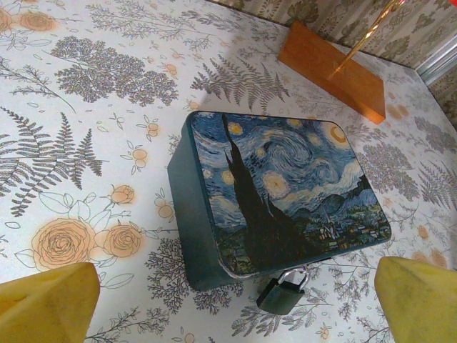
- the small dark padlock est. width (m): 0.03
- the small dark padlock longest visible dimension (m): 0.05
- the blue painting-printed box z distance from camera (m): 0.22
